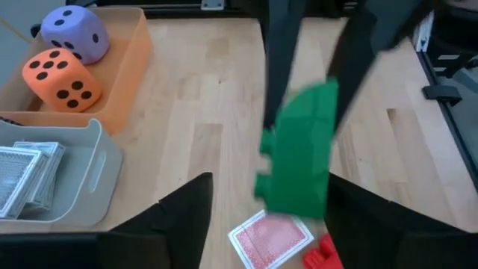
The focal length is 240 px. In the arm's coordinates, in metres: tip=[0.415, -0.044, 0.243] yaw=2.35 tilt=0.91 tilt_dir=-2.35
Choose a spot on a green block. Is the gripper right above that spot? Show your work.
Green block: pixel (291, 190)
Where the gripper would land: (263, 179)
Offset right in the image ≈ 0.007 m
Offset up in the image ≈ -0.014 m
Image right, in the arm's axes = (cos(yaw), sin(yaw)) = (cos(2.35), sin(2.35)) = (-0.703, 0.711)
Image up, in the arm's axes = (-sin(yaw), cos(yaw)) = (-0.711, -0.703)
Move = offset right × image right + offset up × image up = 0.007 × (-0.703, 0.711) + (-0.014) × (-0.711, -0.703) = (0.005, 0.015) m
Target = tip + move = (0.415, -0.044) + (0.005, 0.015) = (0.420, -0.029) m
Length of the move = √(0.005² + 0.015²) = 0.016 m
Lined up (within 0.02 m)? 0.016 < 0.02, so yes
